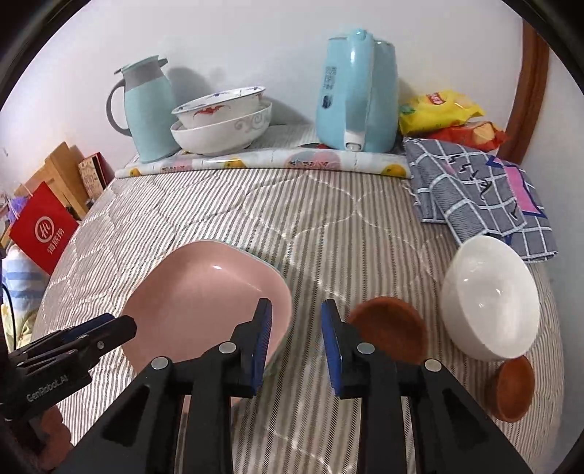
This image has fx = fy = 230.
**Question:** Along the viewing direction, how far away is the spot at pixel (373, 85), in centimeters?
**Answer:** 24.5 cm

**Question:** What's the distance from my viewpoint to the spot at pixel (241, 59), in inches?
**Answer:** 13.2 in

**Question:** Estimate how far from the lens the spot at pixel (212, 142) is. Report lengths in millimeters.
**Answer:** 309 mm

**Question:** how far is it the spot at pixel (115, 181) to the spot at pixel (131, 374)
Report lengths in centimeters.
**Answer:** 45.0 cm

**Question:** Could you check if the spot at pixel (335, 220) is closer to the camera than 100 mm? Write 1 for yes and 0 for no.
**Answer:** 0

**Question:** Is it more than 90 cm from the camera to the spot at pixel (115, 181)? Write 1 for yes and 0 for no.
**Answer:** 0

